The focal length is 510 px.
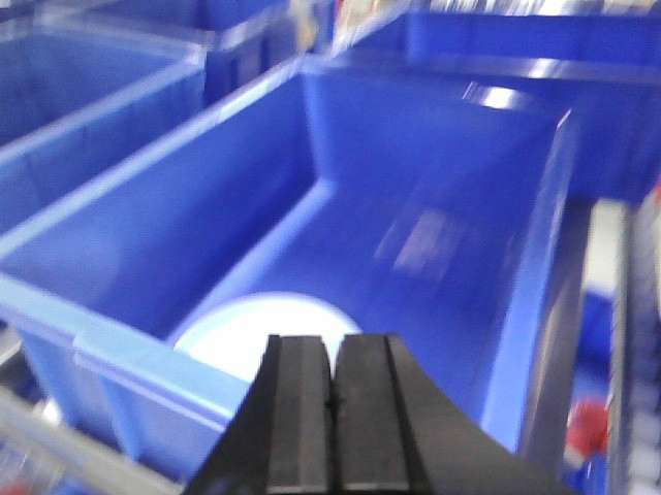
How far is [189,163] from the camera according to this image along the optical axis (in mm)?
499

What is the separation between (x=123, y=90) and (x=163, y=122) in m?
0.174

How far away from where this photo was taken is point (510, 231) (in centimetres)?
60.5

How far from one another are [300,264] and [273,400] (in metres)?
0.518

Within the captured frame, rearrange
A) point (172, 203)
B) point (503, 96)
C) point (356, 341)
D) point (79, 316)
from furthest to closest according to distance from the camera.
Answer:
point (503, 96), point (172, 203), point (79, 316), point (356, 341)

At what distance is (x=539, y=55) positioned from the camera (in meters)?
0.882

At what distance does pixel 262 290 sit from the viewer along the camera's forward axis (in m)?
0.571

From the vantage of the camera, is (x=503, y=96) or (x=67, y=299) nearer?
(x=67, y=299)

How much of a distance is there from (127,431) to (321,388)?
12.17 inches

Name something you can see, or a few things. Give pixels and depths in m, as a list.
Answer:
- crate (135, 279): 0.472 m

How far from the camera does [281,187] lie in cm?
67.3

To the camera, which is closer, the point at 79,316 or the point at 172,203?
the point at 79,316

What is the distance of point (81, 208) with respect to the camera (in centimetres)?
40.0

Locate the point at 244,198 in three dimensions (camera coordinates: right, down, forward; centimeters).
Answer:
(-10.2, -3.8, 60.2)

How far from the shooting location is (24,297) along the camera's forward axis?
1.094 feet

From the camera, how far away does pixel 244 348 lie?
494 millimetres

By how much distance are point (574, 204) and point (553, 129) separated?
6.58 inches

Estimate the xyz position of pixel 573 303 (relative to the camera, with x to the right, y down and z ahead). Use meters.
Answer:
(0.250, 0.075, 0.533)
